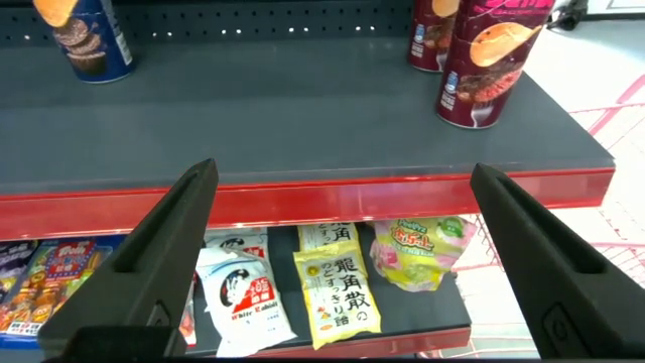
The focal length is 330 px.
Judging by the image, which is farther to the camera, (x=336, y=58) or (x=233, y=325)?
(x=233, y=325)

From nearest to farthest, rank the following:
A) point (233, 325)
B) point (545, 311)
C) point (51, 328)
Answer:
point (51, 328)
point (545, 311)
point (233, 325)

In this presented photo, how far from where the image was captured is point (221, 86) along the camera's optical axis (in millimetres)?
387

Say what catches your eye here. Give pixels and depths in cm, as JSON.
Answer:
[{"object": "green packet", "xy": [423, 247], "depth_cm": 57.1}, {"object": "yellow packet", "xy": [338, 292], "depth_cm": 61.4}, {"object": "white packet", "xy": [242, 301], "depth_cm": 57.8}]

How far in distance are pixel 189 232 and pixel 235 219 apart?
17.6 centimetres

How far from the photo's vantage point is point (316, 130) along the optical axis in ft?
1.06

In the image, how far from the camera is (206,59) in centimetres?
43.7

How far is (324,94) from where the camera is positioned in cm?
37.6

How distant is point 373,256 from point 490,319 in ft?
2.31

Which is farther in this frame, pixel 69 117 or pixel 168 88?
pixel 168 88

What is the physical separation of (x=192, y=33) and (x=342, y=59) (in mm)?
219

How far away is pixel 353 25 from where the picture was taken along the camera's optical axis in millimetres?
481

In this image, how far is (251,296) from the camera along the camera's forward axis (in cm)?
57.8

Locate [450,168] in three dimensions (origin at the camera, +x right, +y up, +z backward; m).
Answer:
(0.111, 0.016, -0.288)

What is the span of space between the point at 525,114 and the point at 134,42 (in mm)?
515

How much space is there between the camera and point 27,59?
0.44 m

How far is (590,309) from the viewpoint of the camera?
71 mm

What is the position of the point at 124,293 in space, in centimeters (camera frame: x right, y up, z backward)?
(-4.4, -2.3, -7.2)
